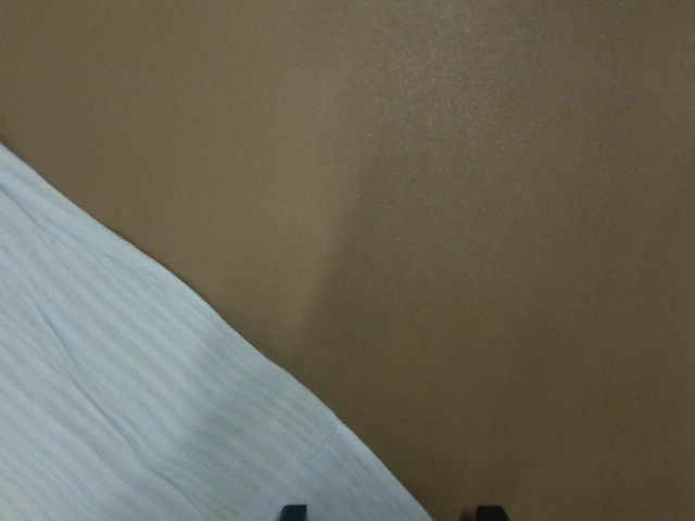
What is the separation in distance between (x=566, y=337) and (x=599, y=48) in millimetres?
96

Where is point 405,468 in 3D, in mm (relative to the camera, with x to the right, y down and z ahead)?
(18, 65, 156)

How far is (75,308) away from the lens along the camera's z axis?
15.7 cm

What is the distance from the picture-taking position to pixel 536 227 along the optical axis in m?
0.161

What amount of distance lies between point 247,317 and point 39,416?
7.0 cm

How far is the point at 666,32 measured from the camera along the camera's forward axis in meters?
0.166

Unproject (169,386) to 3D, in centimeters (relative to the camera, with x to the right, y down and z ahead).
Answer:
(-5.5, 4.0, 15.6)

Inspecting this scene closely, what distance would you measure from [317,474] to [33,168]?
132 mm

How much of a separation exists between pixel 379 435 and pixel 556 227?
0.286 ft

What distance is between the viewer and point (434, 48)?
165mm

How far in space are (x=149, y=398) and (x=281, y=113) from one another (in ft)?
0.326

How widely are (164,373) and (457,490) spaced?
0.098m

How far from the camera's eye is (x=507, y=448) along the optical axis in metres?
0.157

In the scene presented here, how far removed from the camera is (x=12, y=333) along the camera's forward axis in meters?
0.157

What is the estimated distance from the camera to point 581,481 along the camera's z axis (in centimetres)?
15.6

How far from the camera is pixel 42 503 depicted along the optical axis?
153 millimetres

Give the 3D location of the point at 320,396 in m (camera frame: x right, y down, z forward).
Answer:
(-0.009, 0.043, 0.158)

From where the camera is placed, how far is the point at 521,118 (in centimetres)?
16.4
